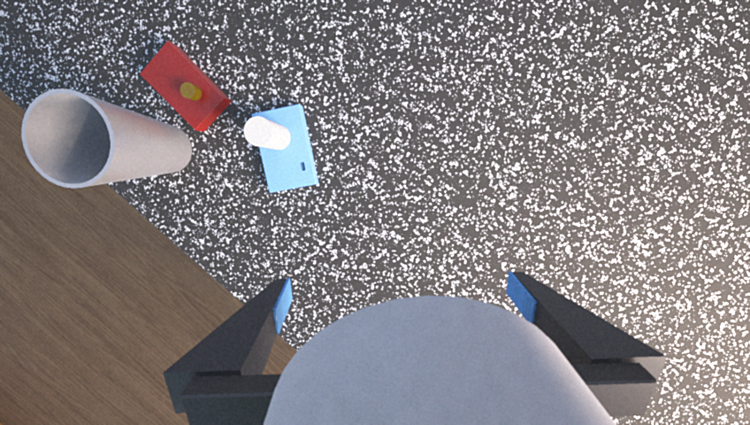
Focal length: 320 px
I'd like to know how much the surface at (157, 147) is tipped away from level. Roughly 84°.
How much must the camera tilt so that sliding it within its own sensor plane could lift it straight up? Roughly 82°.
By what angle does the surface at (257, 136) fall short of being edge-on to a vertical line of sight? Roughly 90°.
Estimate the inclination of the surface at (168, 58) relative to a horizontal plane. Roughly 0°.
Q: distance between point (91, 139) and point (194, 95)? Roughly 0.09 m.
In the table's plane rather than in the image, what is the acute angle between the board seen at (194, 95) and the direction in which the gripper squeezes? Roughly 48°.
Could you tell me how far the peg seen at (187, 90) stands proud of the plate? Roughly 0.01 m.
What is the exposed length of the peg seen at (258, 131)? Roughly 0.05 m.
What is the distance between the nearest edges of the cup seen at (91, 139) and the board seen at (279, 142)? Roughly 0.07 m.
